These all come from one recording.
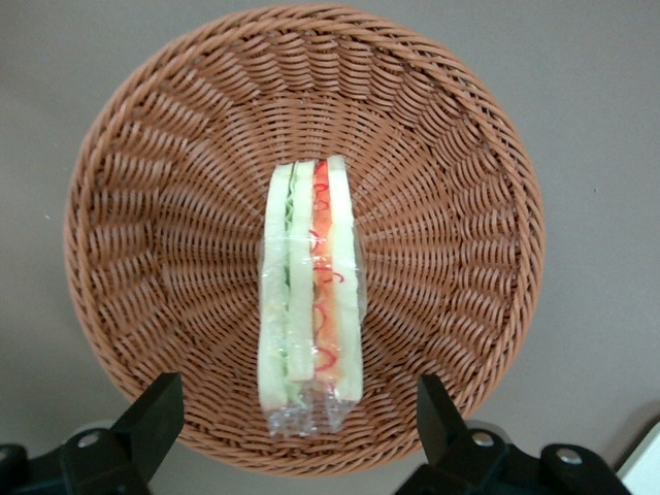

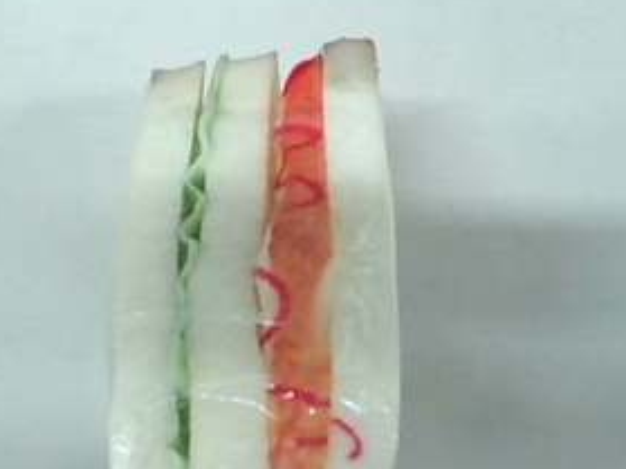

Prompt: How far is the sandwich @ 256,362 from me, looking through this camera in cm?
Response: 12.8 centimetres

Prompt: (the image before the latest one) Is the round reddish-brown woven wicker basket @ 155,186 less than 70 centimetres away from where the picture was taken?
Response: Yes

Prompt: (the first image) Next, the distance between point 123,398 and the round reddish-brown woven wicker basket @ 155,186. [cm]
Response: 17.4 centimetres

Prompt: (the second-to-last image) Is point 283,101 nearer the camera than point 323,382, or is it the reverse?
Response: Point 323,382

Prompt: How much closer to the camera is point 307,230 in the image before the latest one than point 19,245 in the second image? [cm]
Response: 3.9 centimetres

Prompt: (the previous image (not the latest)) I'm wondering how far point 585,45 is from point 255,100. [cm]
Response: 23.1 centimetres

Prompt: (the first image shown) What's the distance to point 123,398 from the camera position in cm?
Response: 31.8 centimetres

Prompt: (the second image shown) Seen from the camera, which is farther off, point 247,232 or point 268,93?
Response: Point 268,93

